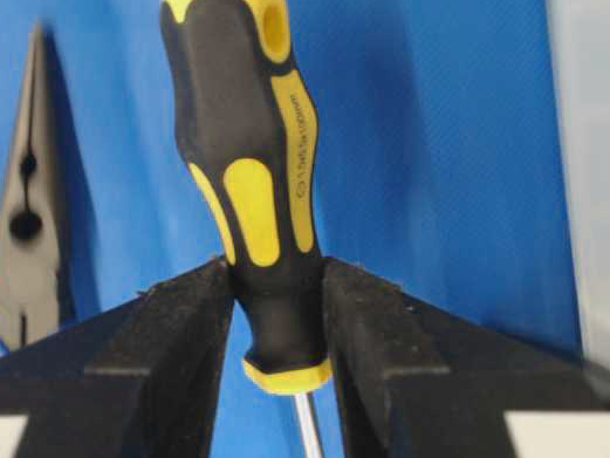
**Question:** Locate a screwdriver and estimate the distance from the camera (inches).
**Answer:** [255, 179], 5.2 inches

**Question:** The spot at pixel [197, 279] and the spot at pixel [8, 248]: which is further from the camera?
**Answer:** The spot at pixel [8, 248].

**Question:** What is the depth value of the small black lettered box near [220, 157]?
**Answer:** I can't find the small black lettered box in this picture.

